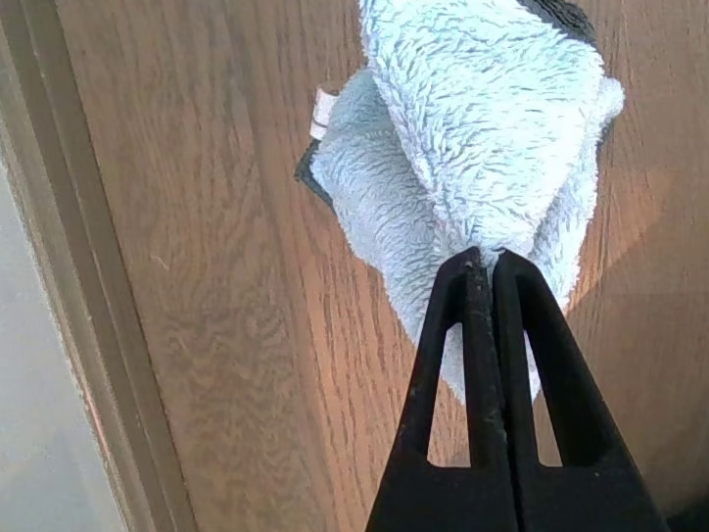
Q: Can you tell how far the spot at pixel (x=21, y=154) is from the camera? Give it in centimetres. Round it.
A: I'd say 42 centimetres.
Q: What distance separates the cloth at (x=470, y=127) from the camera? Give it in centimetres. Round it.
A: Roughly 14 centimetres from the viewpoint.
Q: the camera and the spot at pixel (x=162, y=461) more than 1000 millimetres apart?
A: no
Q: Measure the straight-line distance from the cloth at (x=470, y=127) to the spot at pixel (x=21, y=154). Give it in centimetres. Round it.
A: 36 centimetres or so.
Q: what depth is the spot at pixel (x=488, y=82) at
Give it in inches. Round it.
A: 6 inches, roughly.
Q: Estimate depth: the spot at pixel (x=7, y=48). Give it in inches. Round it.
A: It's about 16 inches away.
